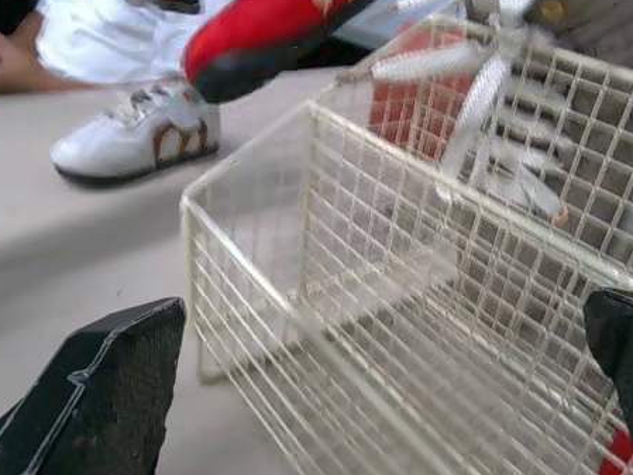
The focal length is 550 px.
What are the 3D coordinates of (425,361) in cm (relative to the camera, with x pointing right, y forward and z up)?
(6.1, 30.8, -7.1)

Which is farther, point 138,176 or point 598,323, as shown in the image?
point 138,176

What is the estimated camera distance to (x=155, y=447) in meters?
0.086

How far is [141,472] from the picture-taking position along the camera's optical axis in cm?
8.0

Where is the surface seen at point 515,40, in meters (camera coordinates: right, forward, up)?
(0.084, 0.230, 0.083)

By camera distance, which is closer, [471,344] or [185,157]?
[471,344]

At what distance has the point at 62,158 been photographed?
1.439ft

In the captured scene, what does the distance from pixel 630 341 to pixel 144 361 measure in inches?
3.00

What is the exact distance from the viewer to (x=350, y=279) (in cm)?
32.8

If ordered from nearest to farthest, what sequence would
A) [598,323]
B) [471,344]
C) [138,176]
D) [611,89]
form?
1. [598,323]
2. [611,89]
3. [471,344]
4. [138,176]

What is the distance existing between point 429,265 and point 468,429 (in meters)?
0.105

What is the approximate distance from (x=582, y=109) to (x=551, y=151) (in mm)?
22

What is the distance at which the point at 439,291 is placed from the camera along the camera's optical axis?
34.6cm

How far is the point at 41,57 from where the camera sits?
0.892 meters

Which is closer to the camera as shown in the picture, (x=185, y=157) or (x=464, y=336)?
(x=464, y=336)

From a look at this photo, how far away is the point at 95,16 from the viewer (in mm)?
875

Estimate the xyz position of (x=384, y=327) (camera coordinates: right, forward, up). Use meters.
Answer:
(0.040, 0.325, -0.054)

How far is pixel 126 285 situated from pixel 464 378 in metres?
0.206

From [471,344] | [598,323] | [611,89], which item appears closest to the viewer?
[598,323]

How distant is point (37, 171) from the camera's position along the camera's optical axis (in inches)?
17.35

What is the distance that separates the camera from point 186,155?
0.476 meters

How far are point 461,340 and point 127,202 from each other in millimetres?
259
